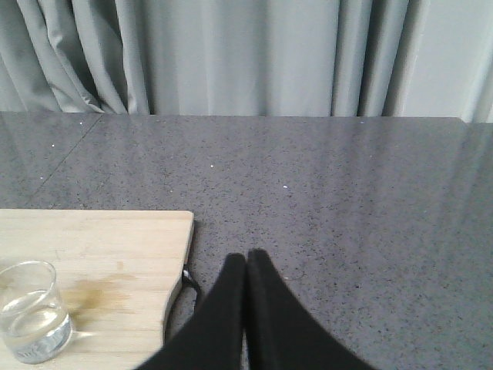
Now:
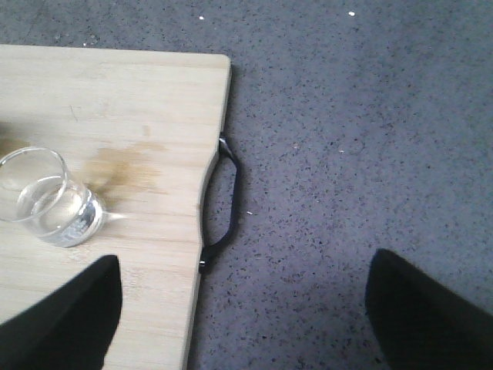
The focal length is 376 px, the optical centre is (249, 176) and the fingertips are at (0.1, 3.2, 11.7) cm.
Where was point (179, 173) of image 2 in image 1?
[146, 296]
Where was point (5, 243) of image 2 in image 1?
out of view
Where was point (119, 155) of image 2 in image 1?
[93, 285]
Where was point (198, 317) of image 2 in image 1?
out of view
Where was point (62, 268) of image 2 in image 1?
out of view
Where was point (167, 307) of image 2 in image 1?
out of view
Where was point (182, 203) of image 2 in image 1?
[147, 320]
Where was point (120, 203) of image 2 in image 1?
[90, 323]
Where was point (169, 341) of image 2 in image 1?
out of view
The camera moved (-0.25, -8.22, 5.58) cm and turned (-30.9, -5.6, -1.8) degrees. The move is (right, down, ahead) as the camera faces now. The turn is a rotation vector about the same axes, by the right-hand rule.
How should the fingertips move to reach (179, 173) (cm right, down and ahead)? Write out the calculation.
Match in image 1: (146, 296)
Lens distortion: small
Without the rotation = (146, 296) rotated by (30.9, 5.6, 1.8) degrees = (187, 85)
Parallax in y = 85 − 173 = -88 px
Pixels from centre = 85 − 176 = -91 px
Depth = (focal length × move down − pixels from centre × move ahead) / parallax = (376 × (-8.22) − (-91) × 5.58) / (-88) = (-3090.72 − (-507.78)) / (-88) = -2582.94 / (-88) = 29.4 cm
Right of the camera = (x − centre x) × depth / focal length = (179 − 249) × 29.4 / 376 = -5.5 cm
Down from the camera = (y − centre y) × depth / focal length = (173 − 176) × 29.4 / 376 = -0.2 cm
Offset = (right, down, depth) − fingertips = (-5.5, -0.2, 29.4) − (0.1, 3.2, 11.7) = (-5.6, -3.4, 17.7) cm
Between the fingers? no
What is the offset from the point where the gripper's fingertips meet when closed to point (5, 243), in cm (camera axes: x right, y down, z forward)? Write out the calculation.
Match in image 1: out of view, so can't triangulate
Depth ≈ 27.0 cm
Right of the camera ≈ -17.4 cm
Down from the camera ≈ 4.7 cm
Offset = (right, down, depth) − fingertips = (-17.4, 4.7, 27.0) − (0.1, 3.2, 11.7) = (-17.5, 1.5, 15.3) cm
Between the fingers? no
